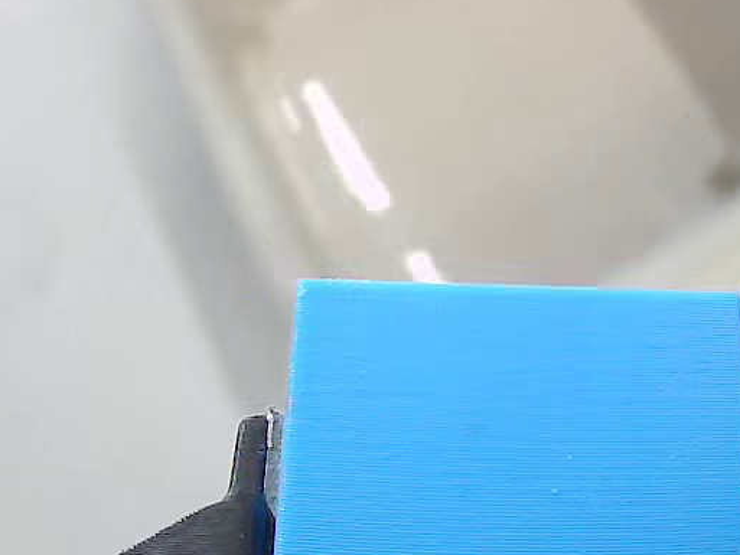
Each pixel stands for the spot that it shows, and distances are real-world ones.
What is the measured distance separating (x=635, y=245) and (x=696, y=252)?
23 mm

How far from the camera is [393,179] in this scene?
13.53 inches

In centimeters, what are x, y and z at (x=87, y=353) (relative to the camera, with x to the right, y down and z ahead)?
(-9.5, 2.6, 32.2)

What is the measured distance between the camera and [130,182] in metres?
0.34

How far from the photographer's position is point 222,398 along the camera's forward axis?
1.045ft

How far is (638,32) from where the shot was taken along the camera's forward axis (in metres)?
0.37

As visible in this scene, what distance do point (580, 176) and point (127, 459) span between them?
0.18 meters

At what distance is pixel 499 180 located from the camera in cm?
34.4

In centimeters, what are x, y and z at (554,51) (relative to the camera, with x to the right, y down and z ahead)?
(6.9, -8.6, 36.2)

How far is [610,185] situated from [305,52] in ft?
0.40

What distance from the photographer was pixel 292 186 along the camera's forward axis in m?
0.34

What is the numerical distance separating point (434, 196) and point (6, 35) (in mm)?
184

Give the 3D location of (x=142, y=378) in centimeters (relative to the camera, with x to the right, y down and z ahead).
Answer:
(-7.5, 3.3, 32.0)

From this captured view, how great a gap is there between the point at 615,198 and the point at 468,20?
8.8 centimetres

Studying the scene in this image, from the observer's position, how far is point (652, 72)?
0.36m

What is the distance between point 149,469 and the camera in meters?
0.31

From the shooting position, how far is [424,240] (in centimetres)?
33.7

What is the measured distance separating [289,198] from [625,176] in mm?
119
